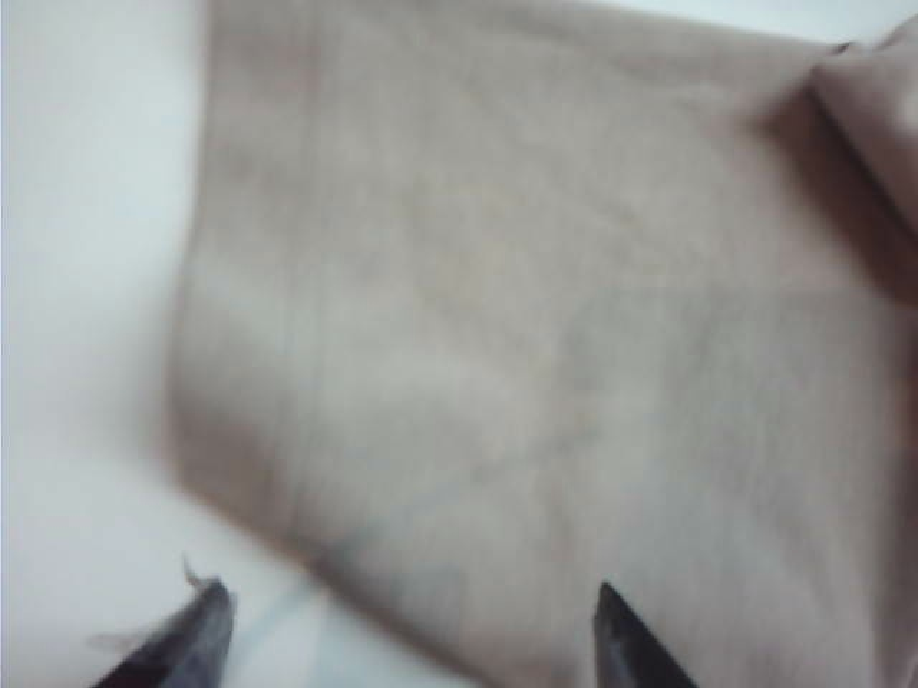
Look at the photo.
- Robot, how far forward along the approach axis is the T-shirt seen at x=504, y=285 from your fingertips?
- 8.0 centimeters.
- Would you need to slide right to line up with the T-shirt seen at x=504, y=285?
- Yes.
